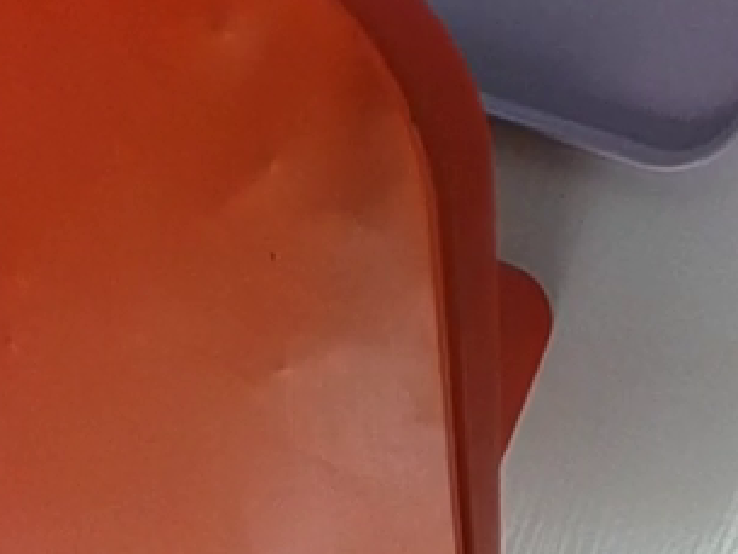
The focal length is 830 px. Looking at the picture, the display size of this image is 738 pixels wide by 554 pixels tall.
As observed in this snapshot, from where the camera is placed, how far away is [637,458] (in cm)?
28.0

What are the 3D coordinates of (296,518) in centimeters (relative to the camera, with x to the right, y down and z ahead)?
(-1.0, 3.3, 11.0)

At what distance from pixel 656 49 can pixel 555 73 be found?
0.041 m

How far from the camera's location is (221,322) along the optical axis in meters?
0.102

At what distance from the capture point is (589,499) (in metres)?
0.288

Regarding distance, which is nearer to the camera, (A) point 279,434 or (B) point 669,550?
(A) point 279,434

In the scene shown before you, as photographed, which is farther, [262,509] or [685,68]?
[685,68]

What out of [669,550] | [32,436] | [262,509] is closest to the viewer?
[262,509]

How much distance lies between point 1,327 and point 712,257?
0.229m

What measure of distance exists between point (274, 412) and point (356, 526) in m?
0.018

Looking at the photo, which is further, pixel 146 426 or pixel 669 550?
pixel 669 550

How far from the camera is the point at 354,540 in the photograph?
0.105 m

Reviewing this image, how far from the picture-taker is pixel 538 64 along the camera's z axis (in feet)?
1.014

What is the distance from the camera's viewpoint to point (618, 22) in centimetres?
29.2

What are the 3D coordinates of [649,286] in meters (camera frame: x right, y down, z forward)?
(0.099, 0.004, 0.282)

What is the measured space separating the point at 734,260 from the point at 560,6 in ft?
0.393

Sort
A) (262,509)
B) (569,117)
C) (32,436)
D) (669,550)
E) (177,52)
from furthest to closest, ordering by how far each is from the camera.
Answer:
(569,117)
(669,550)
(32,436)
(262,509)
(177,52)

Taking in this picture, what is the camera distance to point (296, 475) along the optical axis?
0.106 m

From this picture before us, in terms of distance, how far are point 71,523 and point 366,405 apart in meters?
0.079

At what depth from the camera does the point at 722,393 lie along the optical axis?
10.42 inches

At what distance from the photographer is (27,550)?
0.156m

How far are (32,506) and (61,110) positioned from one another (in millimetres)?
83

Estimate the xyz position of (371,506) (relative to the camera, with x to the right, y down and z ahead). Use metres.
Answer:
(0.000, 0.028, 0.101)
